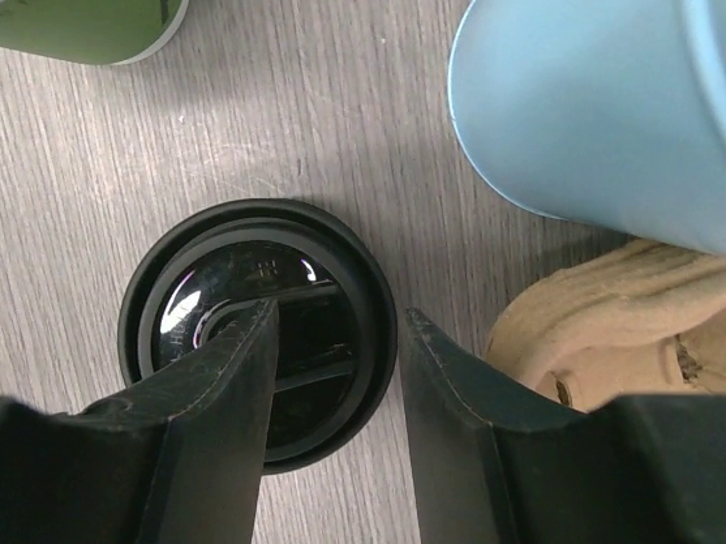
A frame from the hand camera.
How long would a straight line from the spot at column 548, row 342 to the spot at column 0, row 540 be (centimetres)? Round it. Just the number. 13
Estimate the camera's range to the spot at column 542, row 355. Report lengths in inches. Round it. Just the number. 5
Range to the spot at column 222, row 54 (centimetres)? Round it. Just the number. 19
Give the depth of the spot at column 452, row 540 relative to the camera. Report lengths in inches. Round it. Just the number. 3
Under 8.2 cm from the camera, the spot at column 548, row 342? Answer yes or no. No.
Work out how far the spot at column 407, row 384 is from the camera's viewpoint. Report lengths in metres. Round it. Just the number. 0.12
